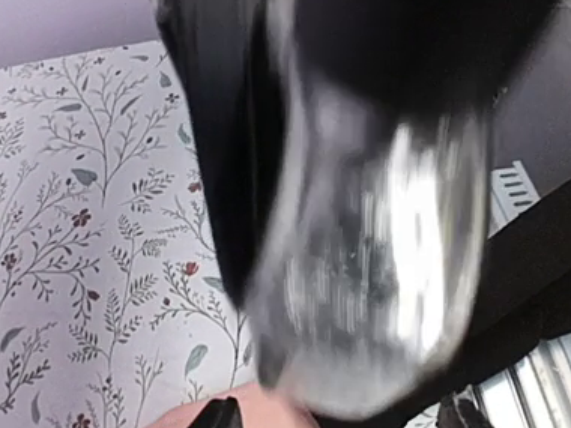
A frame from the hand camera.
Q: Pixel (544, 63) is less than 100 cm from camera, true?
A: yep
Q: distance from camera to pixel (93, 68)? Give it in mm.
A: Close to 557 mm.
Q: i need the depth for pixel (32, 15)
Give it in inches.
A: The depth is 22.9 in.
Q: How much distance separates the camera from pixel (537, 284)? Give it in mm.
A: Somewhere near 292 mm.
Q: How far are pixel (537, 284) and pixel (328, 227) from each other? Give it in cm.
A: Estimated: 28.8 cm.
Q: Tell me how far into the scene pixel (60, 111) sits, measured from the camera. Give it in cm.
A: Maybe 51.2 cm.
